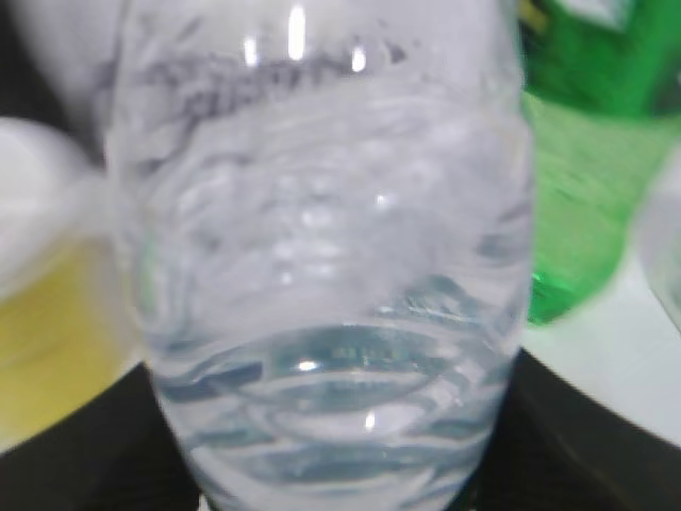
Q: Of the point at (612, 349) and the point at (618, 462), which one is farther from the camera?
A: the point at (612, 349)
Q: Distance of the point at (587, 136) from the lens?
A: about 149mm
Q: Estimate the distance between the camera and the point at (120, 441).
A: about 70mm
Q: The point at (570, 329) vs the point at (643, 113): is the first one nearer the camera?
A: no
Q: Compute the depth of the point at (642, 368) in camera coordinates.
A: about 194mm
